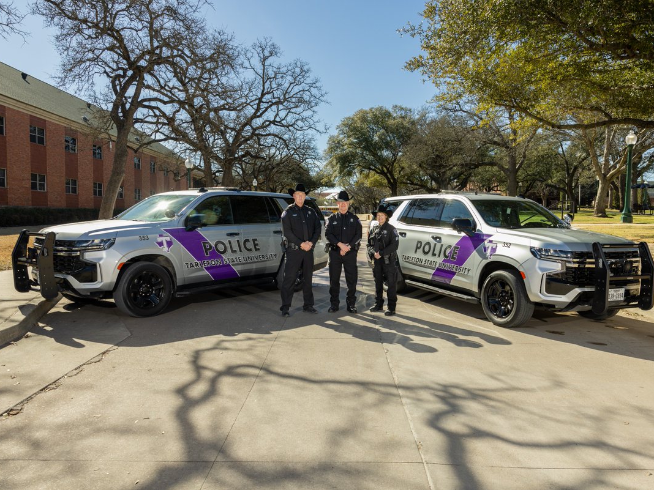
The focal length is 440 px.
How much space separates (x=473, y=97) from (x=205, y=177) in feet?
55.7

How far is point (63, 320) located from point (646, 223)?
20.6m

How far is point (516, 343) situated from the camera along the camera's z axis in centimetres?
556

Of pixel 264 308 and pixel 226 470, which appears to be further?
pixel 264 308

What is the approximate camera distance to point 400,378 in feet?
14.2

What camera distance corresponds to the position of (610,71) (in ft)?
39.8

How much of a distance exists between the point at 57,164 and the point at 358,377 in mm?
37360

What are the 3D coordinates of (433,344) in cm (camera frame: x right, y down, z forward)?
(132, 124, 543)

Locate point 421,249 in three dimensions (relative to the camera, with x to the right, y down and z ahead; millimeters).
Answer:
(1692, 87, 7816)

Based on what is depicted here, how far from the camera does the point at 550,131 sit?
95.9 ft

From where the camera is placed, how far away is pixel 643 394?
4.03 m

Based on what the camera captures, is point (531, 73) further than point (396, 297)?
Yes

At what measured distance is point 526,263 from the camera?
583 centimetres

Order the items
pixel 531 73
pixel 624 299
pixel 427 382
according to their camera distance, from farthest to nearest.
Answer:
pixel 531 73
pixel 624 299
pixel 427 382

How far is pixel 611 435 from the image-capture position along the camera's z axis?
10.7 feet

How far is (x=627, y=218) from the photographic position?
18.1 meters

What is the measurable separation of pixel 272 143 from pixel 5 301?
2877cm

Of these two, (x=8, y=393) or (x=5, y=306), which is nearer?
(x=8, y=393)

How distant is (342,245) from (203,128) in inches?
689

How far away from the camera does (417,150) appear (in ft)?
111

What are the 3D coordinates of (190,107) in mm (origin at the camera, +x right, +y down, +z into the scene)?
(-6531, -6622, 21391)

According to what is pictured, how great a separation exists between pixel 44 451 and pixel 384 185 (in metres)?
48.8

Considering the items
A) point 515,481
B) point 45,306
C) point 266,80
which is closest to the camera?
point 515,481
